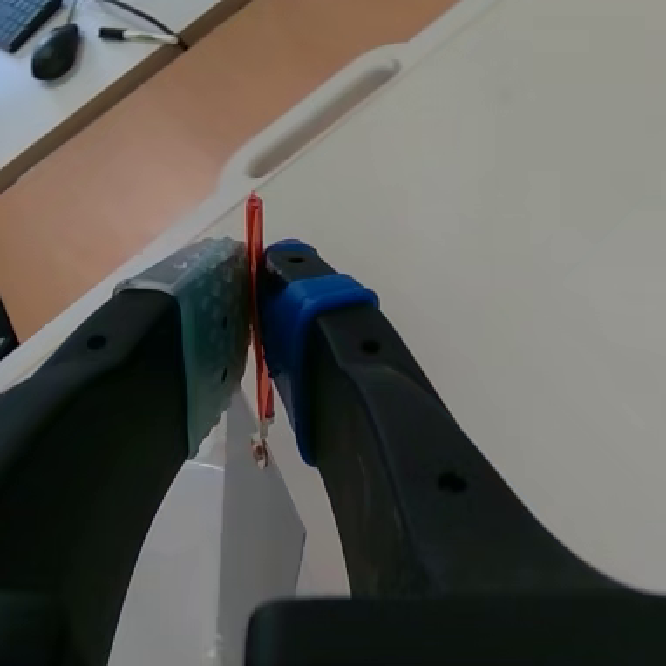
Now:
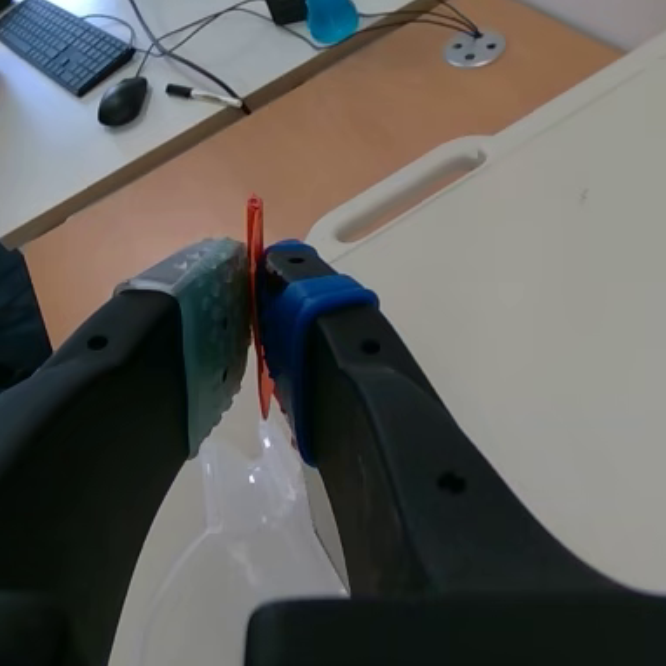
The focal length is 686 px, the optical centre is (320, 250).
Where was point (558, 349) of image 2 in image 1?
[481, 265]
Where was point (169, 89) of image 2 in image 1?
[102, 33]
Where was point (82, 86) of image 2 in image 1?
[13, 41]
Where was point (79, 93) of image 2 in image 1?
[11, 48]
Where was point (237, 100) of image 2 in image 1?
[173, 36]
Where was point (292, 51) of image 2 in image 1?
out of view
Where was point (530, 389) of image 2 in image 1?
[453, 312]
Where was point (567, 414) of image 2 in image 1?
[491, 334]
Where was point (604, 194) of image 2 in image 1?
[525, 91]
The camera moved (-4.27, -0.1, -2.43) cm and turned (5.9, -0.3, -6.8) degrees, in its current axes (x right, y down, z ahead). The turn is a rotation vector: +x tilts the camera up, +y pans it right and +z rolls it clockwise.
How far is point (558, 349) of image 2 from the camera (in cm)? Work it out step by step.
Match in image 1: (481, 265)
Lens distortion: small
Without the rotation = (481, 265) rotated by (-5.9, 0.3, 6.8) degrees = (479, 355)
Parallax in x = 479 − 558 = -79 px
Pixels from centre = 479 − 320 = 159 px
Depth = (focal length × move right − pixels from centre × move ahead) ÷ parallax = (686 × (-4.27) − 159 × (-2.43)) ÷ (-79) = (-2929.22 − (-386.37)) ÷ (-79) = -2542.85 ÷ (-79) = 32.2 cm
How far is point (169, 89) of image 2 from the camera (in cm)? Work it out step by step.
Match in image 1: (102, 33)
Lens distortion: small
Without the rotation = (102, 33) rotated by (-5.9, 0.3, 6.8) degrees = (134, 86)
Parallax in x = 134 − 169 = -35 px
Pixels from centre = 134 − 320 = -186 px
Depth = (focal length × move right − pixels from centre × move ahead) ÷ parallax = (686 × (-4.27) − (-186) × (-2.43)) ÷ (-35) = (-2929.22 − 451.98) ÷ (-35) = -3381.2 ÷ (-35) = 96.6 cm
